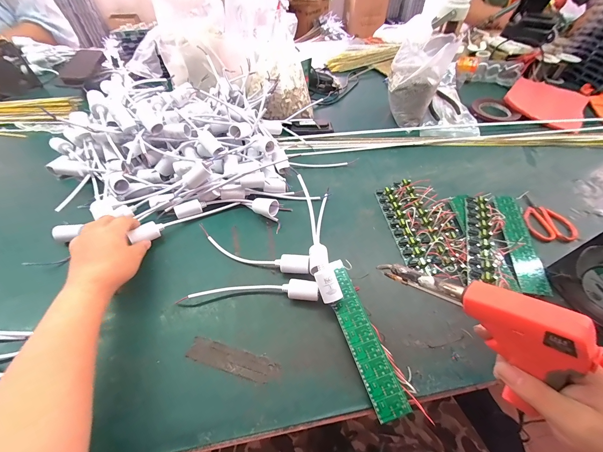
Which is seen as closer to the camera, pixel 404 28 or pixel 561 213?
pixel 561 213

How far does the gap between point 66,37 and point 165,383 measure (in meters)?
1.25

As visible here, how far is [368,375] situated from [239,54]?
76.4 centimetres

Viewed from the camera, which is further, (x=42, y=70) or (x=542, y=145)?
(x=42, y=70)

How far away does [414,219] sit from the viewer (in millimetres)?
463

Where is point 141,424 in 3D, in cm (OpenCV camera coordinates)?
(-17.9, 22.2, 29.2)

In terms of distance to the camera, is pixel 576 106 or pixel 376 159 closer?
pixel 376 159

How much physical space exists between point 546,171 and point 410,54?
397mm

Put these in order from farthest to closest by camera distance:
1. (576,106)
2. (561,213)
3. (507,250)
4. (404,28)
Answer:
1. (404,28)
2. (576,106)
3. (561,213)
4. (507,250)

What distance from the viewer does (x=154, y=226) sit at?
0.44 m

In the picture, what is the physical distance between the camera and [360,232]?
464 mm

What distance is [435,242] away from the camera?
42.9 centimetres

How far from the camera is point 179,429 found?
0.961ft

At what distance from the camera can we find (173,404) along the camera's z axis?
308 millimetres

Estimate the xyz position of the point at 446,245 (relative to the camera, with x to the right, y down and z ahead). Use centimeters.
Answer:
(23.9, 3.1, 43.0)

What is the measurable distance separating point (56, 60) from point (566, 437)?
4.559 ft

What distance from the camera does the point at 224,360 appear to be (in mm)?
337

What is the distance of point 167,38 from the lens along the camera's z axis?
538mm

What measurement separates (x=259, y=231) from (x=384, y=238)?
22.3 centimetres

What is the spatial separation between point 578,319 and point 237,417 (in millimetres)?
338

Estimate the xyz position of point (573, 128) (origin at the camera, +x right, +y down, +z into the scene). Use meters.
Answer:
(0.637, -0.228, 0.611)

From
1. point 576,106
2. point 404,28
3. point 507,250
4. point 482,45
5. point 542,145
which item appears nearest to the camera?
point 507,250

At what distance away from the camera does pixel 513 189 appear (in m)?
0.53
